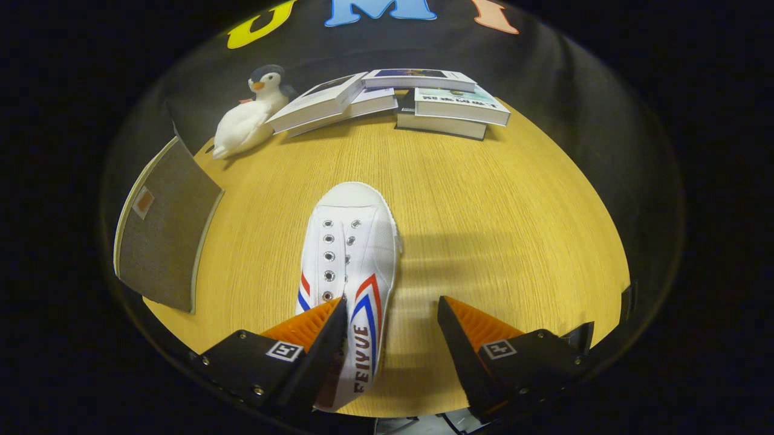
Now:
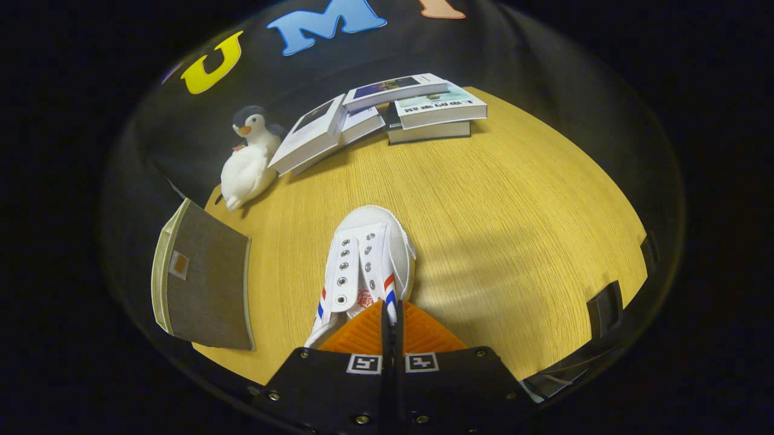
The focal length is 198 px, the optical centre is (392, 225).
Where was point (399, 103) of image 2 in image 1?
[419, 90]
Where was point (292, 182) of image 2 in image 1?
[285, 143]
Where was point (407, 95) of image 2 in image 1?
[430, 85]
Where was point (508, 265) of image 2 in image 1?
[488, 280]
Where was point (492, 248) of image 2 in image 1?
[476, 258]
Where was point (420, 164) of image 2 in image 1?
[422, 153]
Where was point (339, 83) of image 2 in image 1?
[366, 62]
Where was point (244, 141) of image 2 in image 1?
[253, 96]
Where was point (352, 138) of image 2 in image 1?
[360, 112]
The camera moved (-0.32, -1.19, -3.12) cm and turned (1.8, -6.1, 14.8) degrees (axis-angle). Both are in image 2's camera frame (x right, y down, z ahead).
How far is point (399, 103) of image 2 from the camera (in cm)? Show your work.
Match in image 1: (419, 90)
Lens distortion: too large to triangulate
Depth by eye ≈ 33.1 cm
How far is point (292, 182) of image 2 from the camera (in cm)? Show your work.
Match in image 1: (285, 143)
Lens distortion: too large to triangulate
Depth by eye ≈ 38.2 cm
